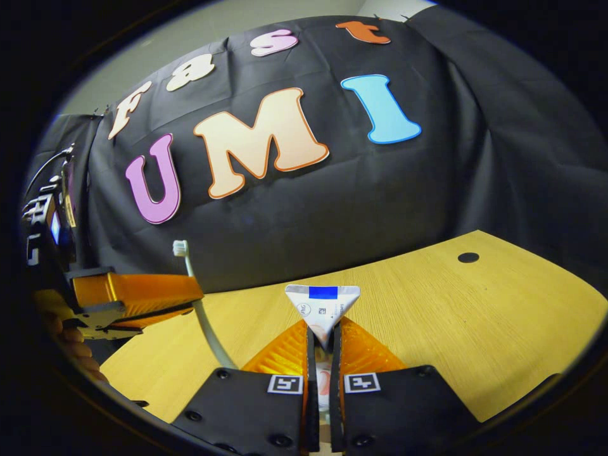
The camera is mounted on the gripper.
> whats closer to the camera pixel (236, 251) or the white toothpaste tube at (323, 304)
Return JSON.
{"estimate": "white toothpaste tube at (323, 304)"}
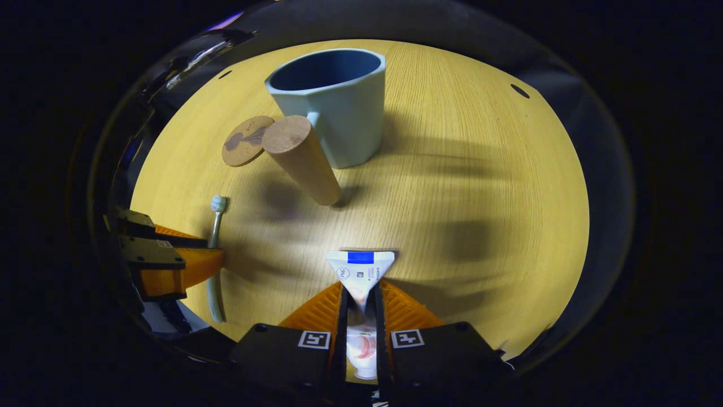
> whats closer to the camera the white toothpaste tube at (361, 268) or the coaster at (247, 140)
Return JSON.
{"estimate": "white toothpaste tube"}
